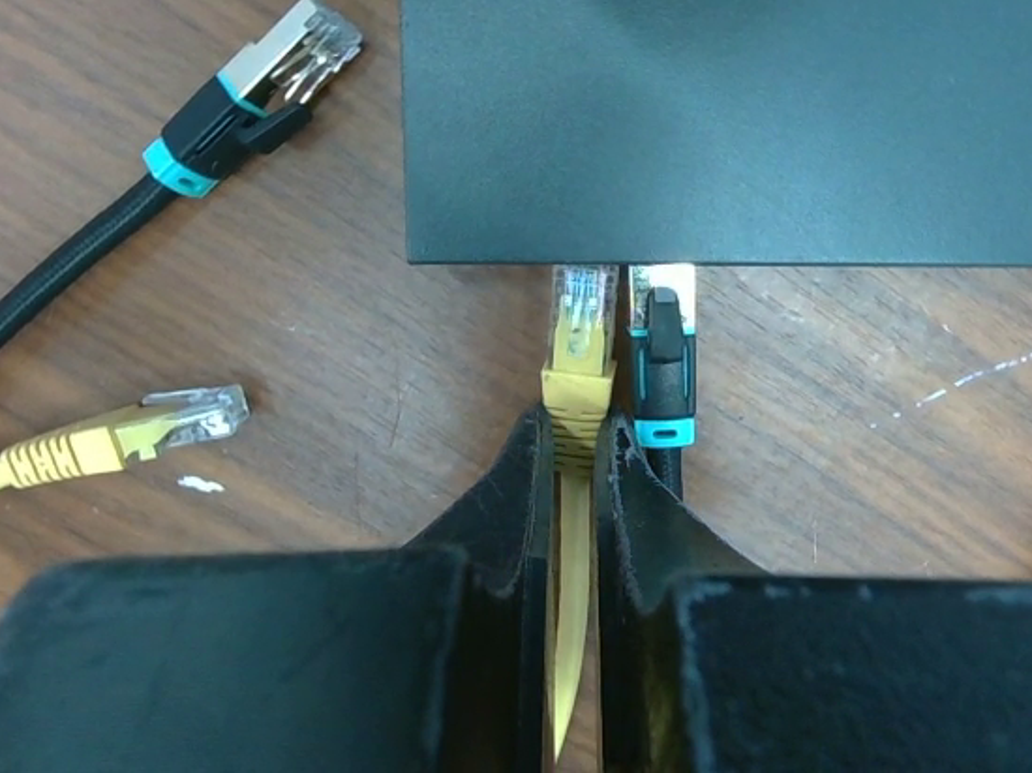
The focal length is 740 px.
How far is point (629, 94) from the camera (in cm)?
11.3
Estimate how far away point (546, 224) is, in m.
0.12
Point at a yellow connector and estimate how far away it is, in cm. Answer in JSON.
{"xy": [98, 445], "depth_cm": 13.8}
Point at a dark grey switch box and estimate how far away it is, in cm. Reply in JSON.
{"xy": [710, 68], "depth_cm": 11.2}
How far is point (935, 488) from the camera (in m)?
0.16
